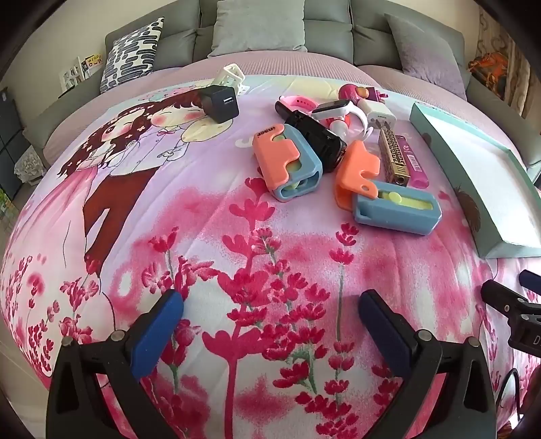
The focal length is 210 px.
### What's the difference between how far the white clip at pixel [232, 76] is and how far the magenta tube at pixel [414, 162] is from the camera?
Close to 66mm.

### Need the farther of the white watch at pixel [338, 110] and the black charger cube at pixel [220, 101] from the camera.
The black charger cube is the farther one.

### Give the 3D distance separating the magenta tube at pixel [414, 162] and the white clip at pixel [232, 76].
252mm

### Quick one: depth of the surface at [111, 262]?
Close to 119mm.

### I want to know how far the white plug at pixel [380, 116] is from the gold patterned bar at pixel [394, 155].
86mm or so.

### The gold patterned bar at pixel [394, 155] is less than 60mm from camera, true?
no

### What depth does the camera see the pink flowered blanket at pixel [270, 256] at?
The pink flowered blanket at pixel [270, 256] sits about 120mm away.

### If I'm looking through this camera, how far away is the white plug at pixel [380, 116]?
Its depth is about 195mm.

